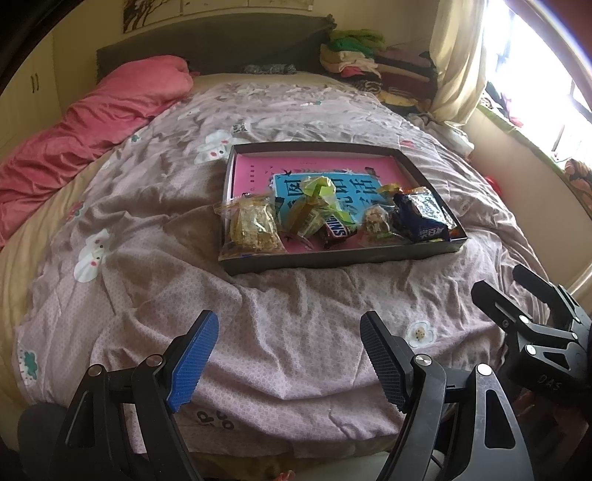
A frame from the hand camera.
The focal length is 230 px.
farther from camera: the blue cookie pack at (x=422, y=218) or point (x=401, y=109)? point (x=401, y=109)
farther from camera: point (x=320, y=154) or the floral quilt at (x=296, y=333)? point (x=320, y=154)
farther from camera: the dark shallow box at (x=333, y=259) or point (x=350, y=385)? dark shallow box at (x=333, y=259)
farther from camera: point (x=381, y=150) or point (x=236, y=428)? point (x=381, y=150)
farther from camera: point (x=268, y=236) or point (x=212, y=333)? point (x=268, y=236)
Say how far the blue cookie pack at (x=422, y=218) is from the floral quilt at (x=296, y=333). (Unit: m) Just the number. 0.173
how far apart the dark shallow box at (x=333, y=259) and point (x=401, y=109)
(Unit: m) Just the number. 1.780
